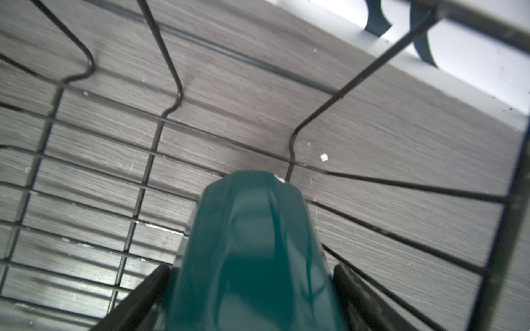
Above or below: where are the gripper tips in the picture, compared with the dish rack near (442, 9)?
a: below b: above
a
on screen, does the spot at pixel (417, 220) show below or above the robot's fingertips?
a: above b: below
a
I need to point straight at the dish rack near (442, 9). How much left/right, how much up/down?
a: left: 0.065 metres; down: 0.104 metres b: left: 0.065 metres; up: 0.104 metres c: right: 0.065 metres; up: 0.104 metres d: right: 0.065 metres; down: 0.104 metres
c
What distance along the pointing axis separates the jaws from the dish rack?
0.016 metres
